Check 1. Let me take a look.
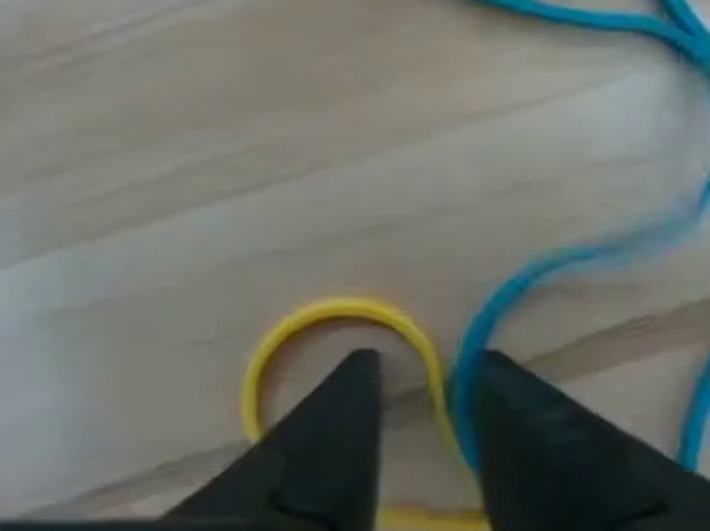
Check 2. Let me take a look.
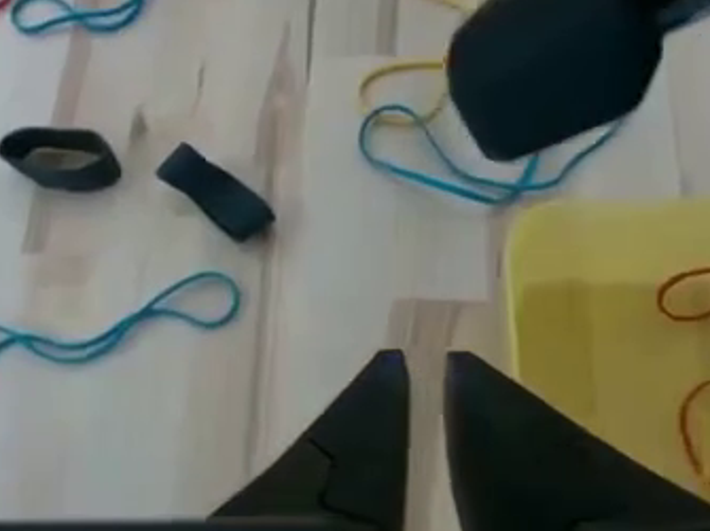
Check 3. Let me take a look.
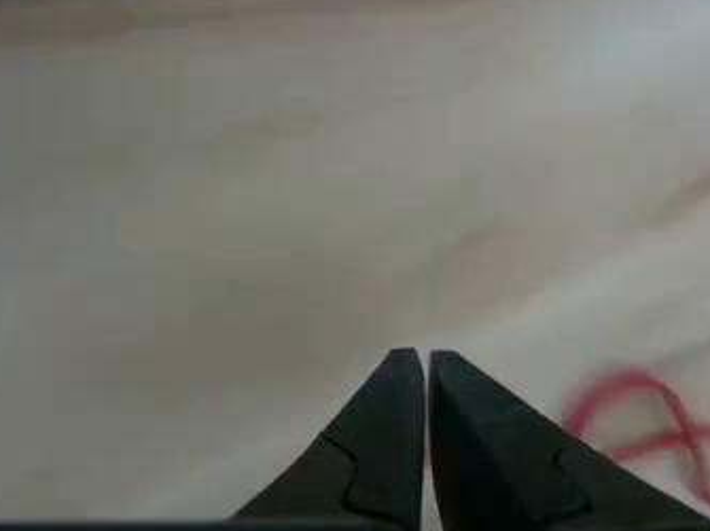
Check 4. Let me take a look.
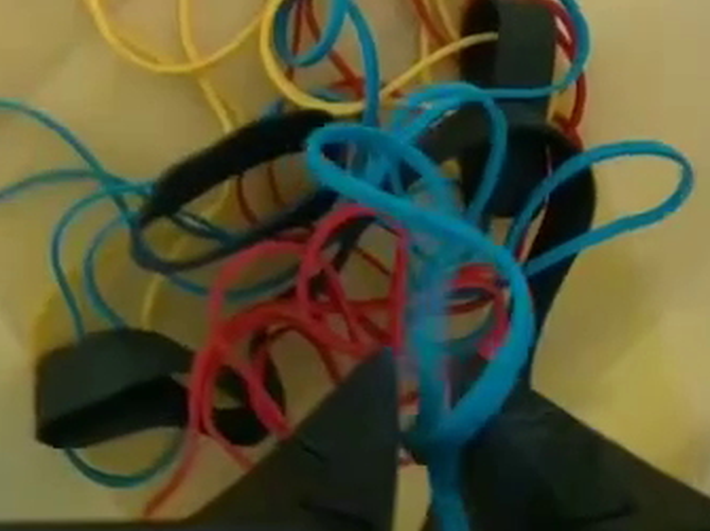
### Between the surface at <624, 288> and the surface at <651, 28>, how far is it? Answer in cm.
approx 7.8 cm

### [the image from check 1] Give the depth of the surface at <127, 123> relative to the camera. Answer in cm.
Maybe 9.9 cm.

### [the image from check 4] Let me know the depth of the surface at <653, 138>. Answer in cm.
Close to 20.6 cm.

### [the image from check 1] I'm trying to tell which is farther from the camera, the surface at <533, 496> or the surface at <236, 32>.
It would be the surface at <236, 32>.

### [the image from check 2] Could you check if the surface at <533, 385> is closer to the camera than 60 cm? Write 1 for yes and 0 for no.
1

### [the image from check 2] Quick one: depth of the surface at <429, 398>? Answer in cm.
It's 28.9 cm away.

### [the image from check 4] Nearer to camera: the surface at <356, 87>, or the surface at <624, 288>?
Closer: the surface at <356, 87>

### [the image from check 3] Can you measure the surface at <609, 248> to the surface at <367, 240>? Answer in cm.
approx 5.6 cm

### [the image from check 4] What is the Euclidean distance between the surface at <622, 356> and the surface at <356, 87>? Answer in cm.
approx 11.8 cm

